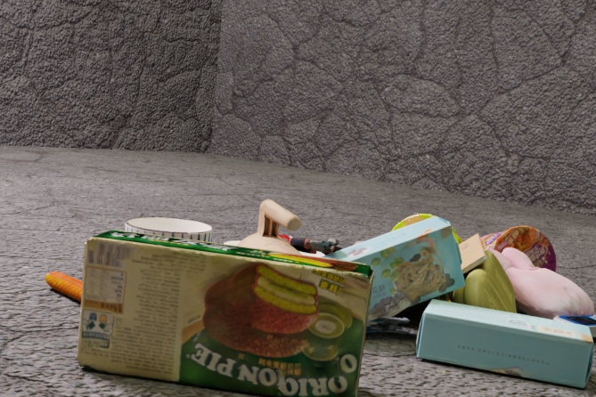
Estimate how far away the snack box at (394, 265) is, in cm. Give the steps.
Edges: (335, 259), (439, 217)
Physical size ~ 12.3 cm
Apparent size = sqrt((439 - 335)**2 + (259 - 217)**2) = 112 px
Focal length ~ 820 px
Depth = focal length * physical size / apparent size = 820 * 12.3 / 112 = 90.1 cm
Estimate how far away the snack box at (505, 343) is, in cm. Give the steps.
Edges: (419, 325), (593, 358)
Physical size ~ 18.3 cm
Apparent size = sqrt((593 - 419)**2 + (358 - 325)**2) = 177 px
Depth = focal length * physical size / apparent size = 820 * 18.3 / 177 = 84.8 cm
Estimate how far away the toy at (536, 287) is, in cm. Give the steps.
Edges: (491, 251), (594, 311)
Physical size ~ 16.0 cm
Apparent size = sqrt((594 - 491)**2 + (311 - 251)**2) = 119 px
Depth = focal length * physical size / apparent size = 820 * 16.0 / 119 = 110.3 cm
